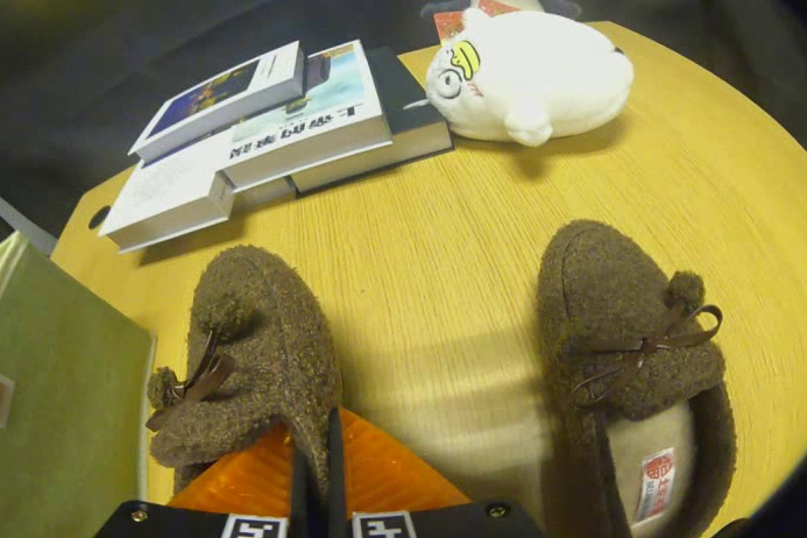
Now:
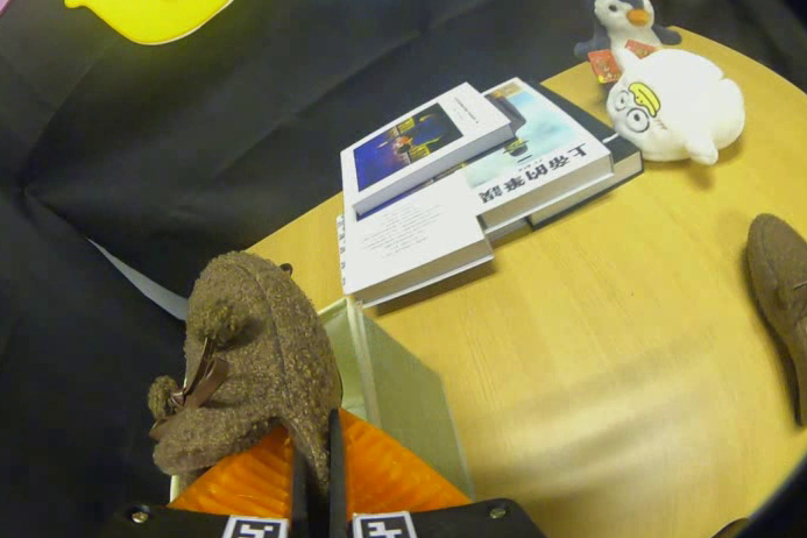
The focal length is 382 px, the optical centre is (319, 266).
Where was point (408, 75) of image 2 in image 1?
[266, 34]
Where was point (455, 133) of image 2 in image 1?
[245, 86]
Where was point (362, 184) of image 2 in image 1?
[153, 131]
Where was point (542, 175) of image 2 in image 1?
[295, 134]
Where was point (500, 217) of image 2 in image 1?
[245, 175]
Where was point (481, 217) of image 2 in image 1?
[223, 173]
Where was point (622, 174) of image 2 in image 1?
[415, 146]
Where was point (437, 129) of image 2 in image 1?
[237, 83]
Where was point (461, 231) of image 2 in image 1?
[197, 185]
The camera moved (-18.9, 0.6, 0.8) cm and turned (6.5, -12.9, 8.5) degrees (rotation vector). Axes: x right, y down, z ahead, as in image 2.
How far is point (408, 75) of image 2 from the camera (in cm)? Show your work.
Match in image 1: (266, 34)
Lens distortion: too large to triangulate
Depth by eye ≈ 59.2 cm
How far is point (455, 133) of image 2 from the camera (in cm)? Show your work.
Match in image 1: (245, 86)
Lens distortion: too large to triangulate
Depth by eye ≈ 42.2 cm
